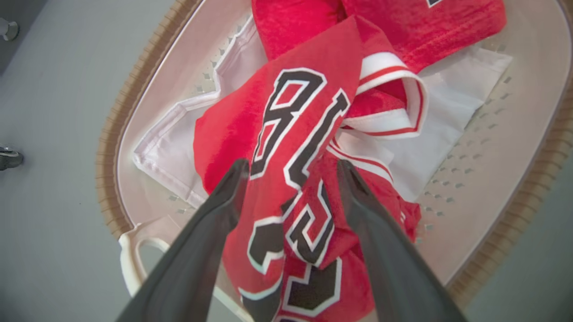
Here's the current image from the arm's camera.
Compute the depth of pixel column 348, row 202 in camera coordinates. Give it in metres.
0.087 metres.

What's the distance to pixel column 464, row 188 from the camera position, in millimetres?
150 millimetres.

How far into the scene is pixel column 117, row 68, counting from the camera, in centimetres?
31.7 centimetres.

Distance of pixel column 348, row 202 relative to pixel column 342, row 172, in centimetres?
1.4 centimetres.

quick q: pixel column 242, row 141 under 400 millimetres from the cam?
Yes.

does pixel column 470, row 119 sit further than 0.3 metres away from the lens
No.

